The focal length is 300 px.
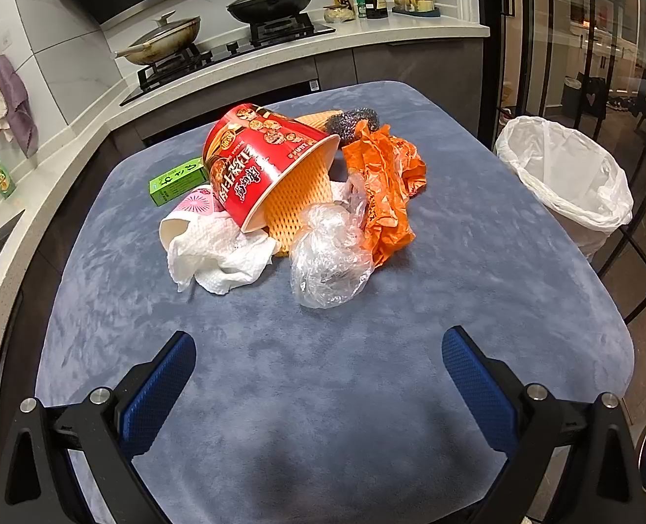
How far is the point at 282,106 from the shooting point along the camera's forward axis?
21.54 inches

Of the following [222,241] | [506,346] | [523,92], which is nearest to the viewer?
[506,346]

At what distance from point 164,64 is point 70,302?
3.290 feet

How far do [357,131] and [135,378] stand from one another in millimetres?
278

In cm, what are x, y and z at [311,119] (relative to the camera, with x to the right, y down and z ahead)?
(-1.7, -22.5, 43.9)

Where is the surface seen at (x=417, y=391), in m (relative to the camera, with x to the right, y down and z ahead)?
(0.070, 0.098, 0.204)

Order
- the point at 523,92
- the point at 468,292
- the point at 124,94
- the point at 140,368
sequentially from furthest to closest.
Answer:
the point at 124,94, the point at 523,92, the point at 468,292, the point at 140,368

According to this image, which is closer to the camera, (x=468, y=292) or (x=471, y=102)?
(x=468, y=292)

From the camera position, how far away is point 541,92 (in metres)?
0.679

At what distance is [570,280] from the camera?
8.95 inches

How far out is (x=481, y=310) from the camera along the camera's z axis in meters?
0.233

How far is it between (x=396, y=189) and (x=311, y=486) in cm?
24.6

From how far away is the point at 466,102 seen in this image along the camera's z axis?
937 mm

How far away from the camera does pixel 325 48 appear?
709 mm

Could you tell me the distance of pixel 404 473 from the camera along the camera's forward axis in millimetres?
167

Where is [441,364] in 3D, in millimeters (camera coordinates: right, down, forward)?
(92, 81, 212)

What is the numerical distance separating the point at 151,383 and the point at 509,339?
248 millimetres

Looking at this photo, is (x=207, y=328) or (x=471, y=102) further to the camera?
(x=471, y=102)

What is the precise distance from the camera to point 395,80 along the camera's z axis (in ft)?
2.729

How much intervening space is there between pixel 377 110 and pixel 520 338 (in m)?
0.425

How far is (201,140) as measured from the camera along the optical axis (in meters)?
0.518

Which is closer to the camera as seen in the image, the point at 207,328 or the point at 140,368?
the point at 140,368

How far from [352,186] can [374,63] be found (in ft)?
2.368
